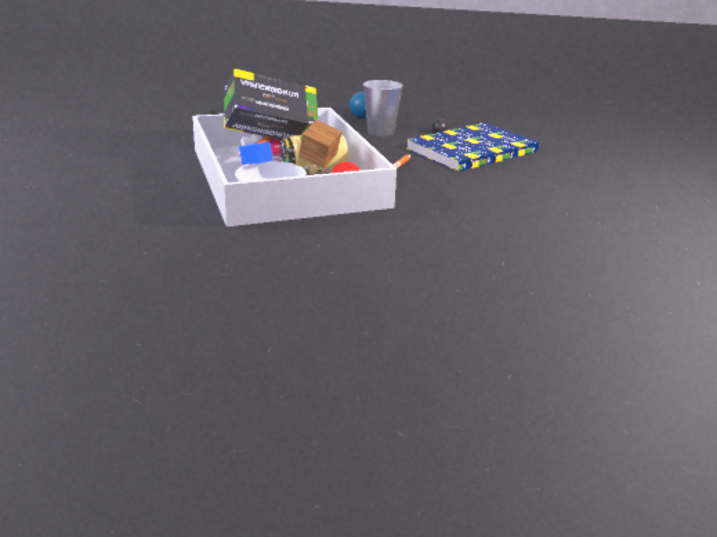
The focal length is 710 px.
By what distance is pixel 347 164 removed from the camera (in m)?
1.282

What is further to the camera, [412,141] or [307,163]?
[412,141]

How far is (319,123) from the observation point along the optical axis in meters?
1.317

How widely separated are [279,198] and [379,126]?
51.3 centimetres

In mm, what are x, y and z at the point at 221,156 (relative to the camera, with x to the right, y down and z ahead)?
(-284, -233, 1476)

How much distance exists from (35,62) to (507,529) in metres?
2.081

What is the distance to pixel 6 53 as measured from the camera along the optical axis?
227.8cm

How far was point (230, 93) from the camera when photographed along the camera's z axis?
4.536 ft

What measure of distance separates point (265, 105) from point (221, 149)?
0.191 m

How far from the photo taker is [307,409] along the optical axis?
2.589ft

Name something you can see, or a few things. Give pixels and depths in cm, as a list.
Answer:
- book (471, 147): 152.4 cm
- block (256, 153): 129.2 cm
- cube (319, 144): 128.5 cm
- box (268, 105): 137.5 cm

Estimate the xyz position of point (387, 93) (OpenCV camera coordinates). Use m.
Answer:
(0.065, -0.395, 1.580)

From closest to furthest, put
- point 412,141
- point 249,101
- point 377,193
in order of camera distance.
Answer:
point 377,193, point 249,101, point 412,141

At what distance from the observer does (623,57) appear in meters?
2.562

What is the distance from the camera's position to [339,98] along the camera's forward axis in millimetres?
1921

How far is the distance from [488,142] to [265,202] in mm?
595

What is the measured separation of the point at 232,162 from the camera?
1.449 meters
